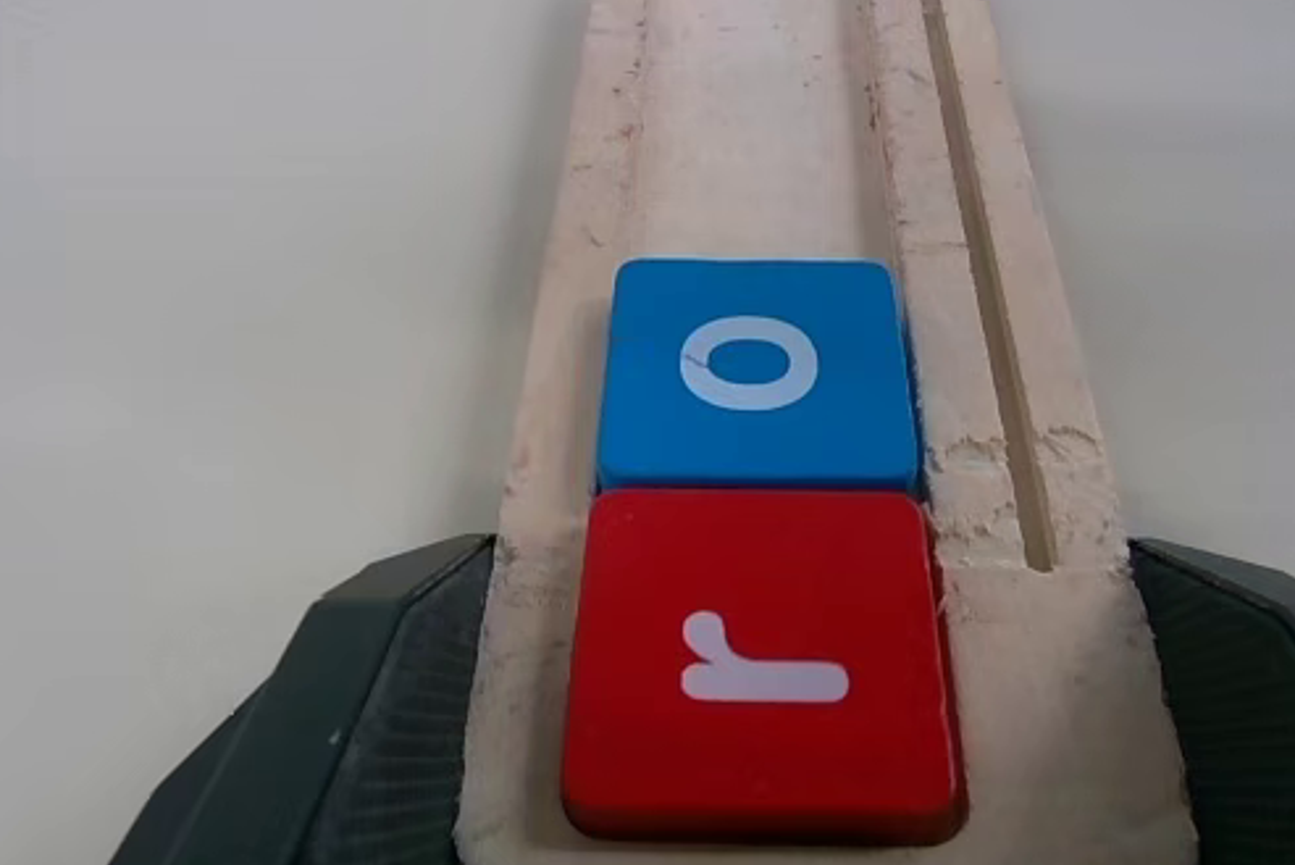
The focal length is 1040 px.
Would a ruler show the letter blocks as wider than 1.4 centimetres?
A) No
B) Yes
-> B)
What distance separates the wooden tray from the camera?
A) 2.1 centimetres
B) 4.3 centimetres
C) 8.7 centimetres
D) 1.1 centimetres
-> C)
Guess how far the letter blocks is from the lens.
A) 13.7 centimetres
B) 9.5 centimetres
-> B)
